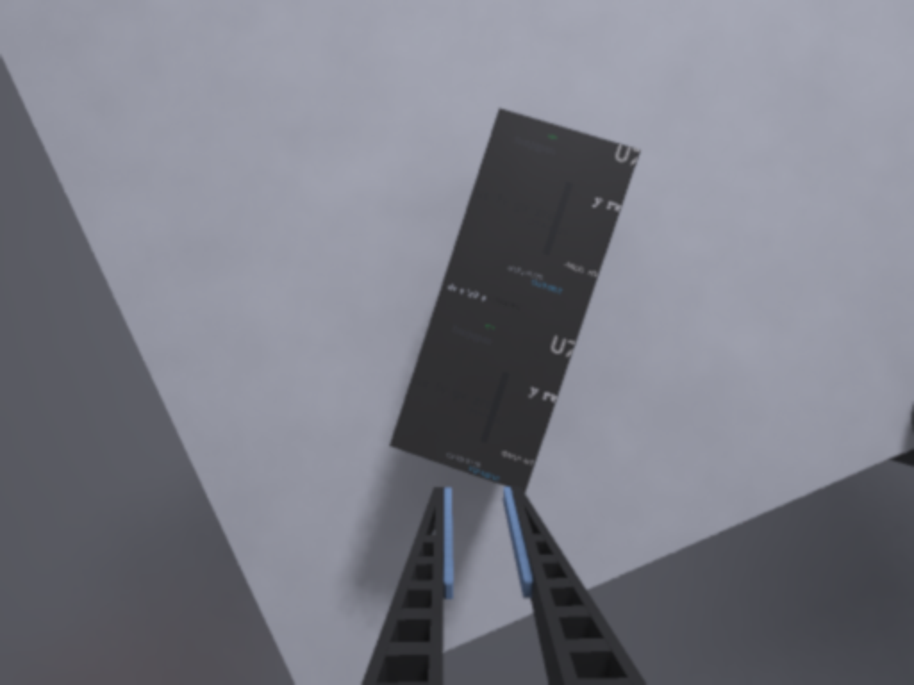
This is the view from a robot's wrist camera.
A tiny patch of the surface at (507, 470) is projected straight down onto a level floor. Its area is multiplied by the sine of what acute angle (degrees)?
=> 90°
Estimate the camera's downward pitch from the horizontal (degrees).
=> 87°
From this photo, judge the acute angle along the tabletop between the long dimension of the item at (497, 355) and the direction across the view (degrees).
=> 72°
